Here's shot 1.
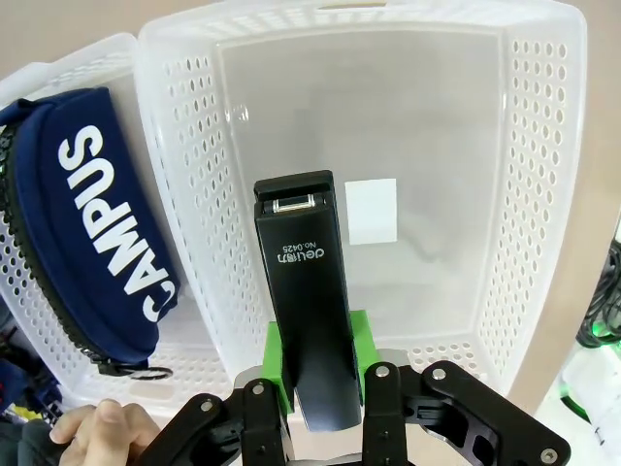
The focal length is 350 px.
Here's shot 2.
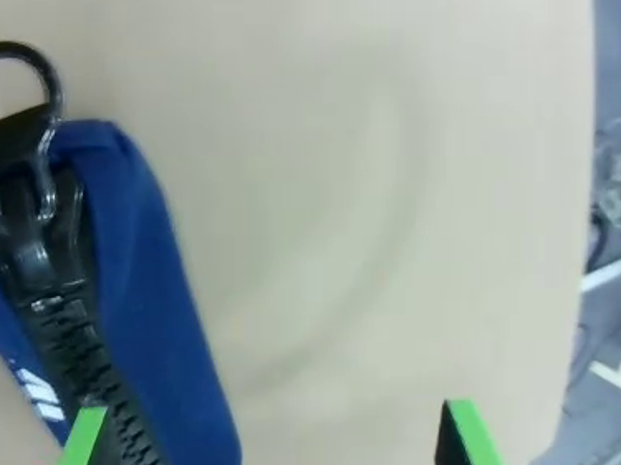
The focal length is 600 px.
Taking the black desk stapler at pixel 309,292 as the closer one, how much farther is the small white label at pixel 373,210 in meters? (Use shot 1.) Approx. 0.12 m.
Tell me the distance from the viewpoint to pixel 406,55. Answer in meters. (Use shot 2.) Approx. 0.28 m.
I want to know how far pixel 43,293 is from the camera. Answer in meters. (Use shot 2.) Approx. 0.15 m.
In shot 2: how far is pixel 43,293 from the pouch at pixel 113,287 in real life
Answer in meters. Approx. 0.02 m.
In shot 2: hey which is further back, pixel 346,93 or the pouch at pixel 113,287 Pixel 346,93.
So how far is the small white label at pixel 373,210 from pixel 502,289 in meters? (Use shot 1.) Approx. 0.12 m.
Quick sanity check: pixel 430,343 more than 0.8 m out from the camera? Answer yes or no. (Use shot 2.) No.
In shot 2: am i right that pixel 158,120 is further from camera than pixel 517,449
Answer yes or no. No.
